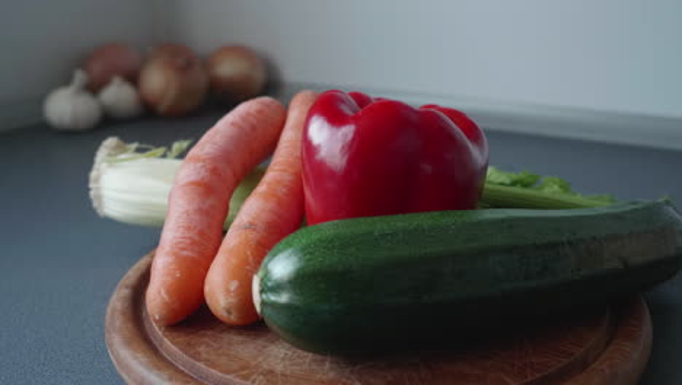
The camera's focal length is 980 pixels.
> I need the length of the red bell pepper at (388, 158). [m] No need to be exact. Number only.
0.09
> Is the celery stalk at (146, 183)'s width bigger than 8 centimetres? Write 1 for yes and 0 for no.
0
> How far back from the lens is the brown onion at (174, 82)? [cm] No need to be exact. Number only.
101
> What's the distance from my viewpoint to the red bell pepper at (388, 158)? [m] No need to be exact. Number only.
0.48
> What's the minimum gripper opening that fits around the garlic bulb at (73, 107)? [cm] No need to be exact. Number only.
5
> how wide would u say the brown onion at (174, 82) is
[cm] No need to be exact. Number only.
7
